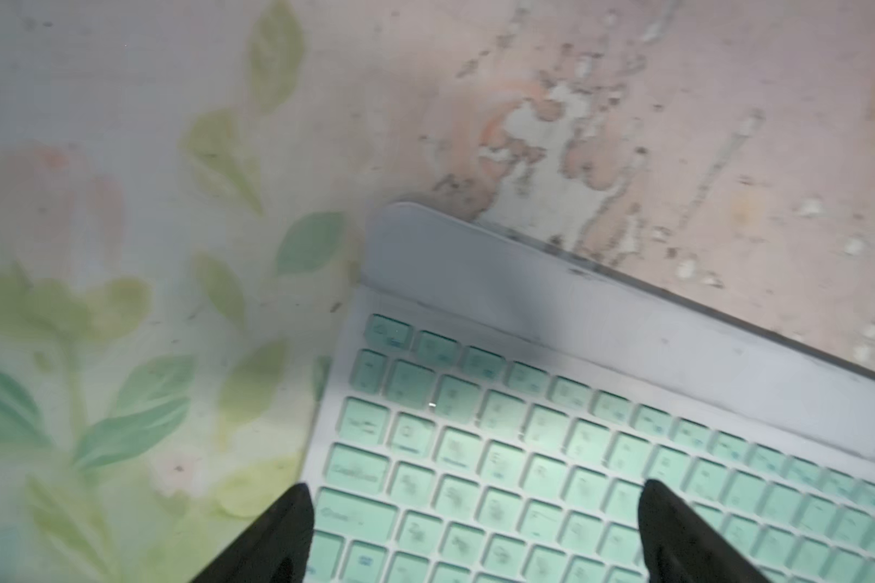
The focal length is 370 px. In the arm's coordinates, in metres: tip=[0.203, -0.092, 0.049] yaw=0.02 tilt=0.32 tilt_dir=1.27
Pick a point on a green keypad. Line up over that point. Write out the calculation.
Green keypad: pixel (460, 393)
Going straight down, the gripper lands at: (469, 398)
Error right in the picture: about -0.004 m
Error up in the picture: about 0.002 m
Picture right, in the arm's axes = (cos(yaw), sin(yaw)) = (cos(0.02), sin(0.02)) = (1.000, 0.020)
Picture up, in the arm's axes = (-sin(yaw), cos(yaw)) = (-0.020, 1.000)
Move = error right * picture right + error up * picture up = -0.004 * (1.000, 0.020) + 0.002 * (-0.020, 1.000) = (-0.004, 0.002) m
Goal = tip + move = (0.203, -0.092) + (-0.004, 0.002) = (0.199, -0.090) m
Distance to move = sqrt((-0.004)^2 + 0.002^2) = 0.004 m
Lined up to begin with (within 0.02 m)? 0.004 < 0.02, so yes
